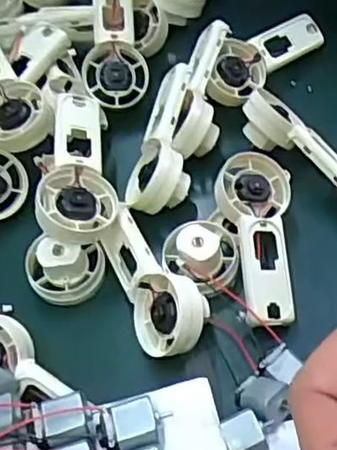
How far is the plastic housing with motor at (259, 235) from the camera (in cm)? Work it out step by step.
Edge pixels: (251, 151), (257, 325)
Real span: about 9.1 cm
Span in pixels = sqrt((257 - 251)^2 + (325 - 151)^2) = 174 px
Focal length: about 620 px
Depth = focal length * real span / span in pixels = 620 * 9.1 / 174 = 32.4 cm
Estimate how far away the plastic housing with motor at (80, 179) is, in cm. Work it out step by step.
Edge pixels: (95, 100), (62, 242)
Real span: about 7.8 cm
Span in pixels = sqrt((95 - 62)^2 + (242 - 100)^2) = 146 px
Depth = focal length * real span / span in pixels = 620 * 7.8 / 146 = 33.1 cm
